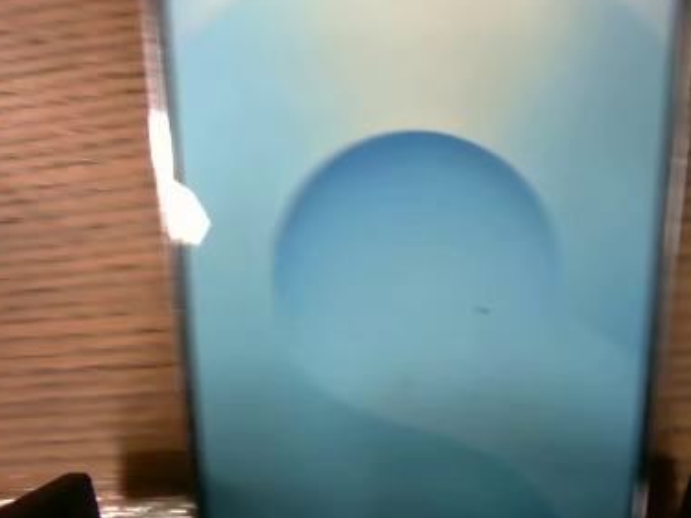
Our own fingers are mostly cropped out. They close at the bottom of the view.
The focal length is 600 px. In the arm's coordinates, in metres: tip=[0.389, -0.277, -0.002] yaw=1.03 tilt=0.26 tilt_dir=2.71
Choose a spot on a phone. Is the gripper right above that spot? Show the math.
Phone: at (419, 135)
Going straight down, the gripper lands at: (387, 506)
Error right in the image ≈ 0.004 m
Error up in the image ≈ 0.057 m
Image right, in the arm's axes = (cos(yaw), sin(yaw)) = (cos(1.03), sin(1.03)) = (0.515, 0.857)
Image up, in the arm's axes = (-sin(yaw), cos(yaw)) = (-0.857, 0.515)
Move = error right × image right + error up × image up = 0.004 × (0.515, 0.857) + 0.057 × (-0.857, 0.515) = (-0.047, 0.033) m
Goal = tip + move = (0.389, -0.277) + (-0.047, 0.033) = (0.342, -0.244) m
Distance to move = √((-0.047)² + 0.033²) = 0.057 m
Lined up (within 0.02 m)? 0.057 ≥ 0.02, so no
